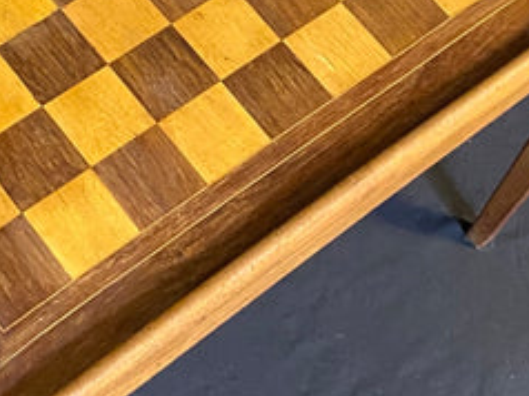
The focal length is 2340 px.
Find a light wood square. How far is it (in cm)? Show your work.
Position in the image: (81, 223)
Endpoints: (25, 214), (136, 234)
Span in the image = sqrt((136 - 25)^2 + (234 - 214)^2) = 113 px
Real span: about 5.7 cm
Depth = focal length * real span / span in the image = 2340 * 5.7 / 113 = 118.0 cm
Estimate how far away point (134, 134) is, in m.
1.22
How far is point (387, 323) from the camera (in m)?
1.56
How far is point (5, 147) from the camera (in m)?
1.21
